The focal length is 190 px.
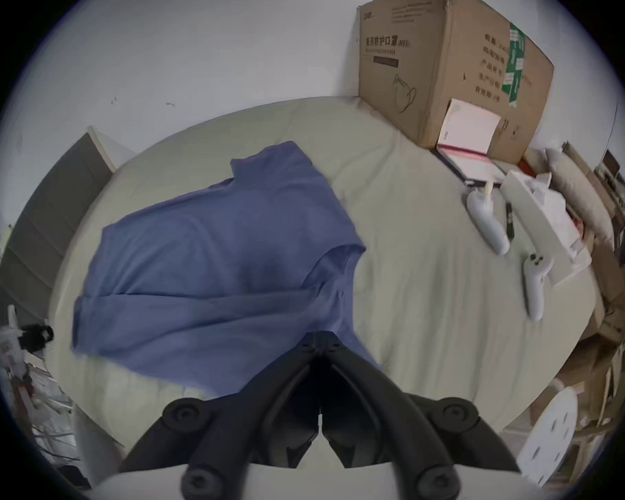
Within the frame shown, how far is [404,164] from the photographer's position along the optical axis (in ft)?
1.203

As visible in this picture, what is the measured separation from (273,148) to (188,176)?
9.30 inches

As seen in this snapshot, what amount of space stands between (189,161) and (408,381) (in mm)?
698

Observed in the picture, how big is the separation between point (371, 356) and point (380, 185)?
0.279 meters

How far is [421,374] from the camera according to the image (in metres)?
0.160

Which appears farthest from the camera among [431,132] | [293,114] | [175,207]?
[293,114]

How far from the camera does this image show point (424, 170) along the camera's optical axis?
0.355 meters

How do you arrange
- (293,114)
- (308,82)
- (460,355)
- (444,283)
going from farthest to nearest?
(308,82) > (293,114) > (444,283) > (460,355)

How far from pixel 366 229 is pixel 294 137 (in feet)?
1.168

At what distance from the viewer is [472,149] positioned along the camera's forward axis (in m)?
0.396

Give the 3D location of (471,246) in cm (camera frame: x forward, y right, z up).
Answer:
(24.4, 25.3, 0.8)

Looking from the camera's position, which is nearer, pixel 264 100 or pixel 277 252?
pixel 277 252

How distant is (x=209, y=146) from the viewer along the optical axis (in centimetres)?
51.3

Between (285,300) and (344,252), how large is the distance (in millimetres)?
97

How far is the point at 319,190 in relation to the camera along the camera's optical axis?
0.320m

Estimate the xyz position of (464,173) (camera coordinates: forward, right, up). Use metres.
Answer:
(0.336, 0.349, 0.179)

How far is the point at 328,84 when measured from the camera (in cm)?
70.4

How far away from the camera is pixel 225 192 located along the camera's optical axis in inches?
13.50

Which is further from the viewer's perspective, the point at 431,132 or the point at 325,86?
the point at 325,86

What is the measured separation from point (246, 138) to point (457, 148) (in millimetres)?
609

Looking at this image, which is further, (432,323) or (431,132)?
(431,132)

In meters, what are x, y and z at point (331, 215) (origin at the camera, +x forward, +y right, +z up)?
(0.287, 0.028, 0.051)

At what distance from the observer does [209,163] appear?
0.436m
